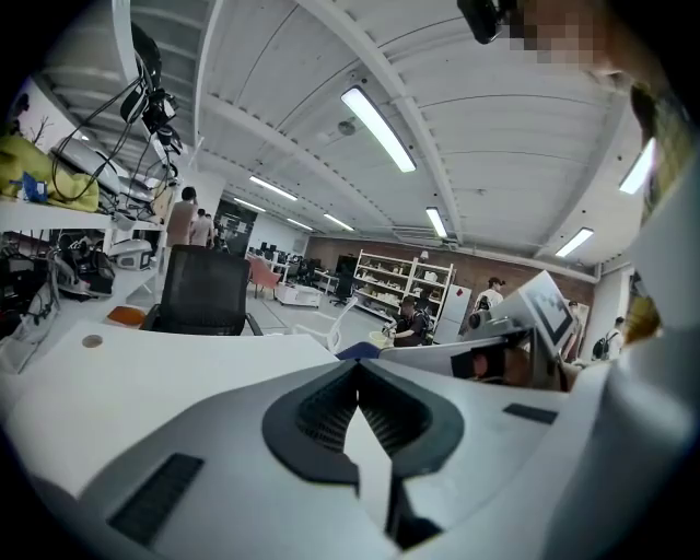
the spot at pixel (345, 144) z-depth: 210 centimeters
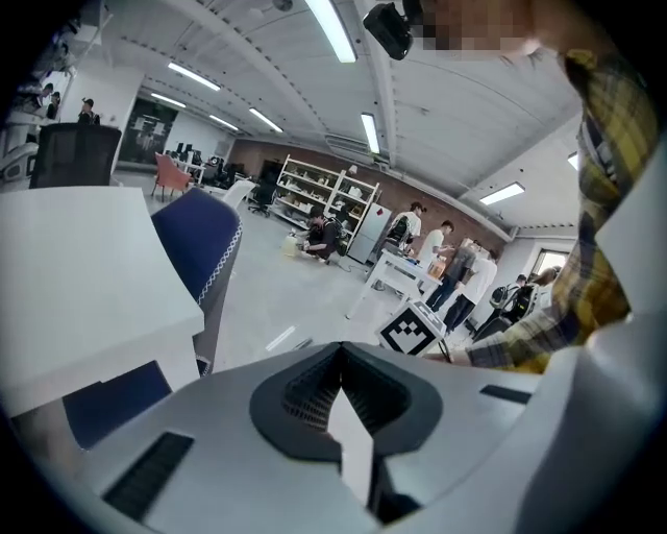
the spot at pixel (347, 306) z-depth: 181 centimeters
